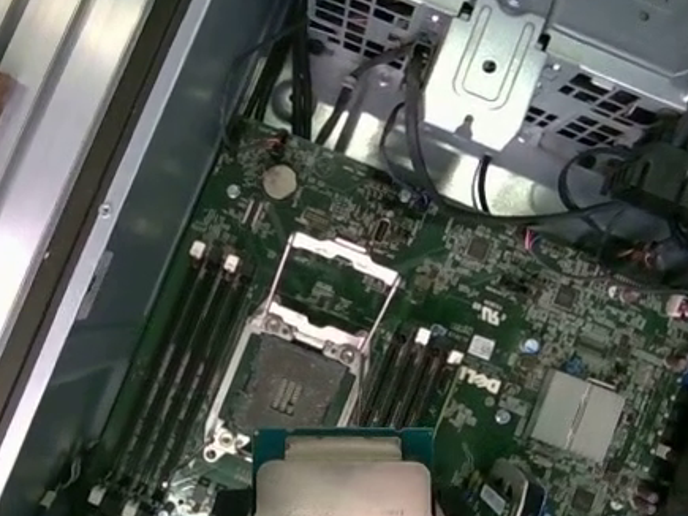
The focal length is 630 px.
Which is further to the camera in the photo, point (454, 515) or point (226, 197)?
point (226, 197)

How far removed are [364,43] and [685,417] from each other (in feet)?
0.931

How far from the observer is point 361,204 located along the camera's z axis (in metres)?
0.373

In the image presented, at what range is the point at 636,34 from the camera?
303 millimetres

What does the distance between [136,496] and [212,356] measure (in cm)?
8.9

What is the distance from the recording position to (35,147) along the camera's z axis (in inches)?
15.17

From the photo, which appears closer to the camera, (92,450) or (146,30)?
(146,30)

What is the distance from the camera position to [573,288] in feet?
1.237

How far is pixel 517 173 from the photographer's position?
395 millimetres

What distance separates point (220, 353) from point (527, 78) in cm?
21.7

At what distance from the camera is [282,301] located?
0.365 m

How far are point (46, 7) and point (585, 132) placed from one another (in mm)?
343

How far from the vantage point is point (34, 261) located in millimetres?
380

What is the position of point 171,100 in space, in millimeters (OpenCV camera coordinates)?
(-63, -58, 228)

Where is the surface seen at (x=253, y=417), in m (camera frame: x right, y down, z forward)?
(-0.052, 0.091, 0.357)

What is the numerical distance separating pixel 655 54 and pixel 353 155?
0.549 feet

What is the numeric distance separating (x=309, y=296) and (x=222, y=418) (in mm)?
86

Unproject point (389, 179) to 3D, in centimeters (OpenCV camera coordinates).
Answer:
(2.6, -4.6, 37.0)

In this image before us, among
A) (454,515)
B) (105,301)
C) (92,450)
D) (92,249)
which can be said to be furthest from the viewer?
(92,450)

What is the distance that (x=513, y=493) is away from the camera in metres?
0.312

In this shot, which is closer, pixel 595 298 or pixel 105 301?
pixel 105 301

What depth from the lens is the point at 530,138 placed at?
0.396 meters

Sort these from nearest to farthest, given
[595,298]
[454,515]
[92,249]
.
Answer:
[454,515]
[92,249]
[595,298]
